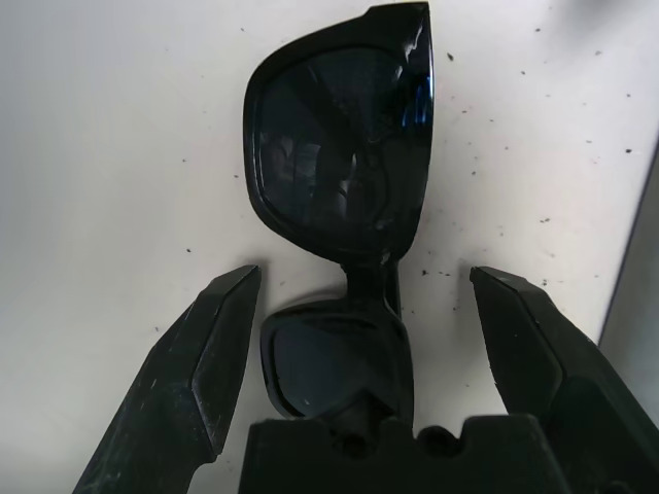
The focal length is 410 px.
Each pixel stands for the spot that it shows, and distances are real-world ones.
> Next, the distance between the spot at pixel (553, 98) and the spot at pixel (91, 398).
18.3 cm
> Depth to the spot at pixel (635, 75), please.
11.7 cm
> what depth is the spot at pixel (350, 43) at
10.3 cm
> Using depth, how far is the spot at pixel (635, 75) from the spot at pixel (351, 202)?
9.0 cm
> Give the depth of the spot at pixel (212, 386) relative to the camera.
8.5 cm
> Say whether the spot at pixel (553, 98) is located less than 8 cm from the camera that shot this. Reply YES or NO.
NO
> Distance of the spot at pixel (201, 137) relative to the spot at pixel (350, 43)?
4.8 cm
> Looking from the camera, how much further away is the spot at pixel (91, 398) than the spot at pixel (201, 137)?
3.0 cm
